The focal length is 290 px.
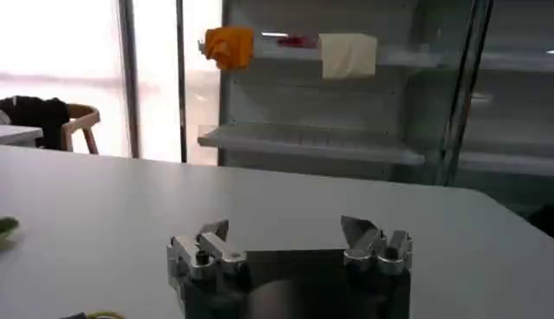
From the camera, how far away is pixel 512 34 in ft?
4.035

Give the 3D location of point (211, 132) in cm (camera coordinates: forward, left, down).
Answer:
(127.4, 30.5, -14.6)

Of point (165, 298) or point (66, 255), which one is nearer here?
point (165, 298)

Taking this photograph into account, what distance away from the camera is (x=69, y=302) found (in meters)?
0.243

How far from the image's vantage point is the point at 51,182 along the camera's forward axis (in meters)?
0.489

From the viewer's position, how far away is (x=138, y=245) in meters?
0.327

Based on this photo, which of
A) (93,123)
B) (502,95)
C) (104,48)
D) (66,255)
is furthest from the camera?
(104,48)

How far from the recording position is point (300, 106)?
145.9 cm

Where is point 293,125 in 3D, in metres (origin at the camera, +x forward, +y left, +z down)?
(1.498, -0.071, -0.207)

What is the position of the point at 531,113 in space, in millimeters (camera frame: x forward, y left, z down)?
(1339, -1184, -245)

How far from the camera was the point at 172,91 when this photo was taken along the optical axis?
177.1cm

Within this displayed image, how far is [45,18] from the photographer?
1.804m

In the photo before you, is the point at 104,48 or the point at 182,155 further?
the point at 104,48

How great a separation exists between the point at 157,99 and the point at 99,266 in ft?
5.604

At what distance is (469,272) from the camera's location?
31.2 centimetres

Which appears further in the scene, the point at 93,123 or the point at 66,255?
the point at 93,123

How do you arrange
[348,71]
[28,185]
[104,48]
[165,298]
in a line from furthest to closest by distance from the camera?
[104,48]
[348,71]
[28,185]
[165,298]

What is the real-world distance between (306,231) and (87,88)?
2.089 m

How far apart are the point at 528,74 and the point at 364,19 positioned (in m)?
0.782

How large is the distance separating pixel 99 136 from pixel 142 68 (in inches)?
23.55

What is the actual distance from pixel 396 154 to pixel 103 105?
72.90 inches

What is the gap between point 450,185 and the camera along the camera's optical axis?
100.8 cm

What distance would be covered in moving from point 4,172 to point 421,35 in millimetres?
1510
